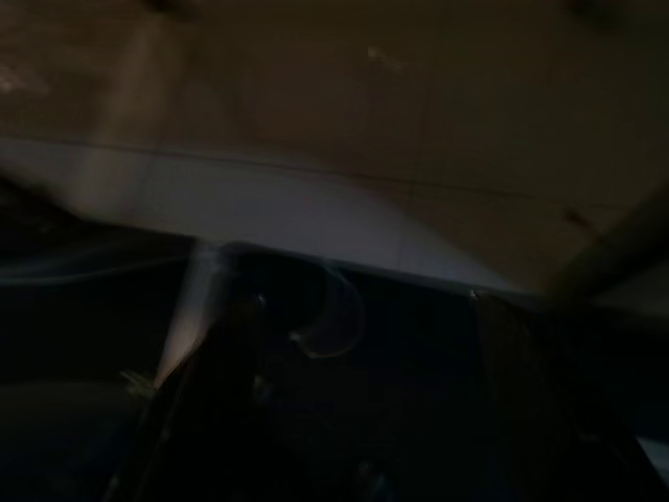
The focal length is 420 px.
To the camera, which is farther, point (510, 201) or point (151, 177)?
point (151, 177)

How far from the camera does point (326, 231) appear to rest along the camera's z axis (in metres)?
0.82

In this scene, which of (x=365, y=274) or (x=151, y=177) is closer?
(x=365, y=274)

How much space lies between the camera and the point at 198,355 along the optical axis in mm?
84

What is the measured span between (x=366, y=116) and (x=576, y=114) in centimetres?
40.6

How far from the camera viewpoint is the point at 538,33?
0.86 m

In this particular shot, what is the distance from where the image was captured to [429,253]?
30.84 inches

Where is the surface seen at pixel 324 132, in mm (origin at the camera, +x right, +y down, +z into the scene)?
(-18, -241, 898)

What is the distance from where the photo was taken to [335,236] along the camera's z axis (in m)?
0.82

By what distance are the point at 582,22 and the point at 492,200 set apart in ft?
1.38

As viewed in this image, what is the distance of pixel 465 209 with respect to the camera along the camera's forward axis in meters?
0.80

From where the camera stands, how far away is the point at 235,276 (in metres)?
0.82

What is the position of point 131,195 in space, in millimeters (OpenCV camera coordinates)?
(-445, -112, 933)

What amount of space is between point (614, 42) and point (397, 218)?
55.0 centimetres

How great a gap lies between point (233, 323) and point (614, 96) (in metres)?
0.95

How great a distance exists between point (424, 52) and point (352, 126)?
0.23m

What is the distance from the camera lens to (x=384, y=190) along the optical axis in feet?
2.73

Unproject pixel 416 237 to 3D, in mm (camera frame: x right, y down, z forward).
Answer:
(156, -15, 795)

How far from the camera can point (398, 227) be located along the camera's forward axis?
31.75 inches

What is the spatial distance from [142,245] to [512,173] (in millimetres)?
755

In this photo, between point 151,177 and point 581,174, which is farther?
point 151,177
